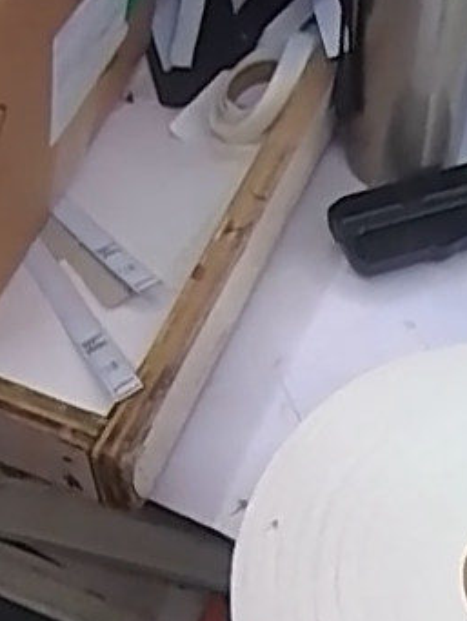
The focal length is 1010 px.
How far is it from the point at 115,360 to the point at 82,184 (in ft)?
0.537

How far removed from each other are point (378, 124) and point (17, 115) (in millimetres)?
247

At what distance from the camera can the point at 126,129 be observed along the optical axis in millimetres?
623

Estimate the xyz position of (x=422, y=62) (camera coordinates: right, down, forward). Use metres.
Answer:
(0.102, -0.134, 0.555)

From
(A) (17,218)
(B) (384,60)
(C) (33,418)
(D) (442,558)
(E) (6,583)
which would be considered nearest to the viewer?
(D) (442,558)

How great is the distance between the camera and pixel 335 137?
616 mm

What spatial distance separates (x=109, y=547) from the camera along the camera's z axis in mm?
752

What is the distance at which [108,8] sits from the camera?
49.9 cm

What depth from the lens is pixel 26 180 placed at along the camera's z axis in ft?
1.624

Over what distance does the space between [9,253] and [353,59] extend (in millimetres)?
221

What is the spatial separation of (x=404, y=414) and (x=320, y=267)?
28.4 cm

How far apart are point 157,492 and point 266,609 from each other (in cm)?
23.9

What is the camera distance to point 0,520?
851 millimetres

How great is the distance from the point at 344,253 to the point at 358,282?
19mm

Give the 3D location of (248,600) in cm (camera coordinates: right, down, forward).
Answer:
(0.4, 7.9, 27.3)

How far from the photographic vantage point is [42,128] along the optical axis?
1.574ft

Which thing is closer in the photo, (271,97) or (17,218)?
(17,218)

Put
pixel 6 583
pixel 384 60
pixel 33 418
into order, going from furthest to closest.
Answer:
1. pixel 6 583
2. pixel 384 60
3. pixel 33 418

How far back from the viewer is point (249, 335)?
0.551 m

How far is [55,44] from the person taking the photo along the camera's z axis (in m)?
0.443

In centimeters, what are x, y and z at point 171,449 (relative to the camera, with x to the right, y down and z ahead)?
(-3.2, 7.1, 51.4)

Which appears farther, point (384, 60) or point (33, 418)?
point (384, 60)

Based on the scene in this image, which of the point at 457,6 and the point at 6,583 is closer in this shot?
the point at 457,6
